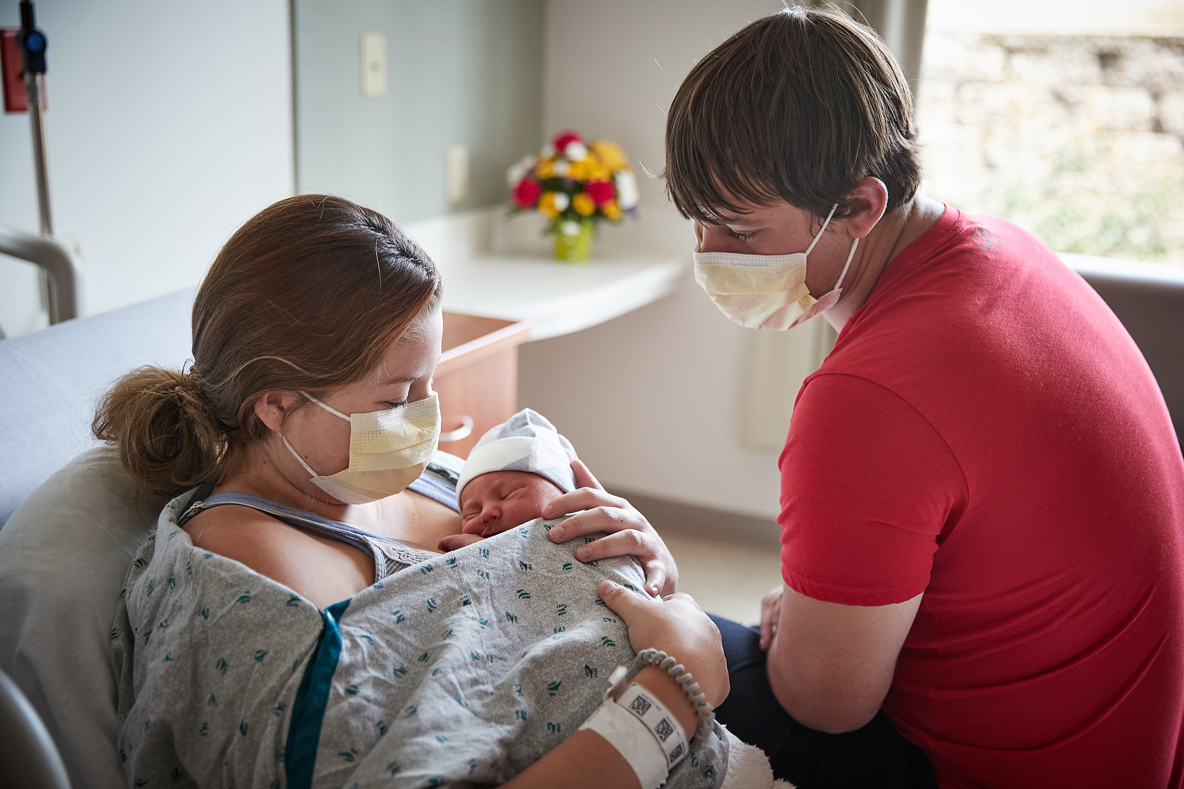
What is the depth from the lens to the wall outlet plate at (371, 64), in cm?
223.4
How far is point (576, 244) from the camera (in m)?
2.76
